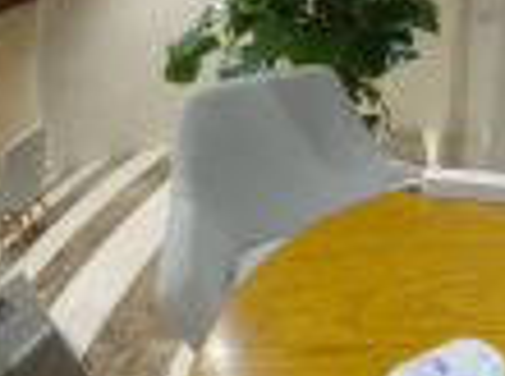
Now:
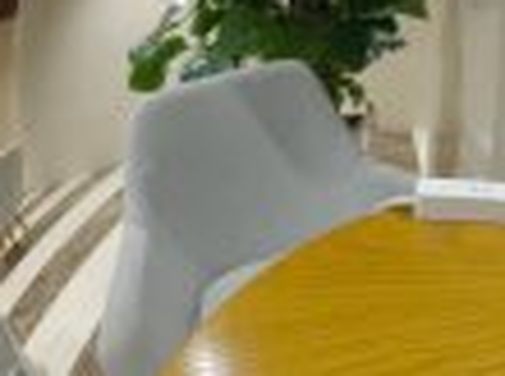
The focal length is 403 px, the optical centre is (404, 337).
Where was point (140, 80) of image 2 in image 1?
[174, 72]
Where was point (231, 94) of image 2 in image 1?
[267, 91]
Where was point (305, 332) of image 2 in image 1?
[346, 258]
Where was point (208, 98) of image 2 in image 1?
[248, 94]
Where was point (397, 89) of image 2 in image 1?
[410, 95]
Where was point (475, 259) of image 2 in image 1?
[462, 222]
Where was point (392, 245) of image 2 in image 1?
[405, 211]
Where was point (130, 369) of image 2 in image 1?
[184, 308]
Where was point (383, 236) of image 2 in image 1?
[398, 205]
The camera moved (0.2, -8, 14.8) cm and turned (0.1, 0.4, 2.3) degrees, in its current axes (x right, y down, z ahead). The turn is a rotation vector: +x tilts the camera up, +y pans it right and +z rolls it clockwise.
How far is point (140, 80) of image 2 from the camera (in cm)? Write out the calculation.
In image 1: (174, 72)
Lens distortion: too large to triangulate
Depth: about 98.4 cm
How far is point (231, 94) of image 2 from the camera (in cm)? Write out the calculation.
In image 1: (267, 91)
Lens distortion: too large to triangulate
Depth: about 72.8 cm
